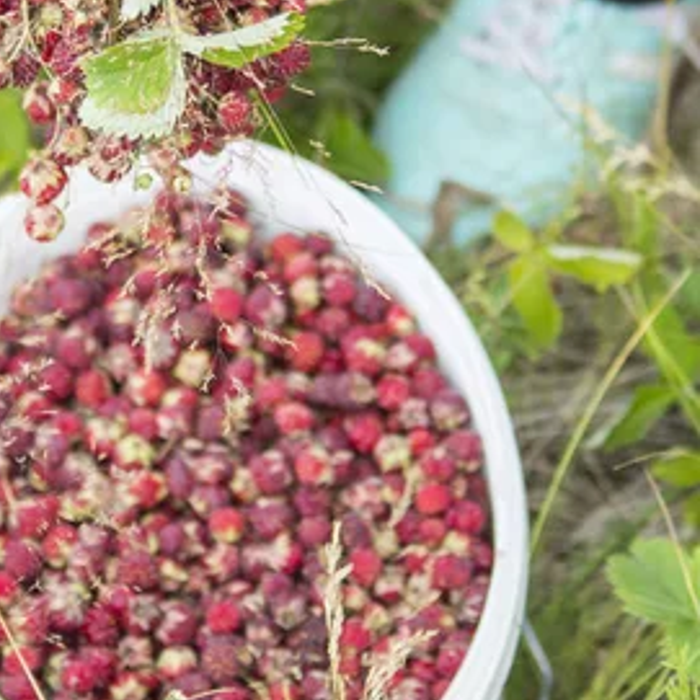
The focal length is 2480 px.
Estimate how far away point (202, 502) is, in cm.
87.7
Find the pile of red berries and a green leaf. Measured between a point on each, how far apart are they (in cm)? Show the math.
Pile of red berries: at (215, 515), depth ≈ 87.4 cm
Green leaf: at (246, 40), depth ≈ 71.3 cm
Difference in the image plane ≈ 16.2 cm
Depth difference = 87.4 - 71.3 = 16.1 cm
Straight-line distance = √(difference in the image plane² + depth difference²) = √(16.2² + 16.1²) = 22.8 cm
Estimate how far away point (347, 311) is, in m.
0.924
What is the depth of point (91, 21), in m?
0.731
